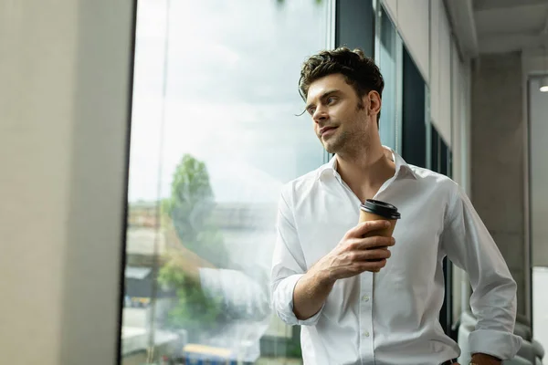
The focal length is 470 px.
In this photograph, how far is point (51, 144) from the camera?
2.37ft

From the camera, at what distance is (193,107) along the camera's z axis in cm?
123

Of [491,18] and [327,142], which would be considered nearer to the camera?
[327,142]

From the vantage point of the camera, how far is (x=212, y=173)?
1334mm

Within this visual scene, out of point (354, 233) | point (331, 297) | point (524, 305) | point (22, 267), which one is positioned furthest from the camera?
point (524, 305)

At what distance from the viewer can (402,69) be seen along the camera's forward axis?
2.93m

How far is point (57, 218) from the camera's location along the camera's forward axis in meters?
0.73

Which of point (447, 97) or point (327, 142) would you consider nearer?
point (327, 142)

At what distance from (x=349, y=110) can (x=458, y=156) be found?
184 cm

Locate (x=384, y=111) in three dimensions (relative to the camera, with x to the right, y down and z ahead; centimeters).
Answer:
(64, -41, 274)

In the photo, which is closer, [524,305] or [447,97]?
[524,305]

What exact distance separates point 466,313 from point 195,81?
2.00m

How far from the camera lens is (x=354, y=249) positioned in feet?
3.58

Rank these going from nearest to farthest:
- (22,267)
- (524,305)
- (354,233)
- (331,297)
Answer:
(22,267) → (354,233) → (331,297) → (524,305)

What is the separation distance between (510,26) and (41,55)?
2.78 metres

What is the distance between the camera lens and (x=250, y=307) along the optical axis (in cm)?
154

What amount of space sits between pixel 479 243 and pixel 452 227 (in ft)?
0.28

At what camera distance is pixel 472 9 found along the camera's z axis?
288 cm

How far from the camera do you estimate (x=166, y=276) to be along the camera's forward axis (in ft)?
3.41

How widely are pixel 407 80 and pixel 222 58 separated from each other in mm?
1977

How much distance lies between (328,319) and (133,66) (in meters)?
0.83

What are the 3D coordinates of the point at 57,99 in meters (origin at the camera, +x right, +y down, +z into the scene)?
(-0.34, -0.13, 0.73)

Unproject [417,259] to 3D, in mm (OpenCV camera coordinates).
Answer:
(399, 214, 1302)
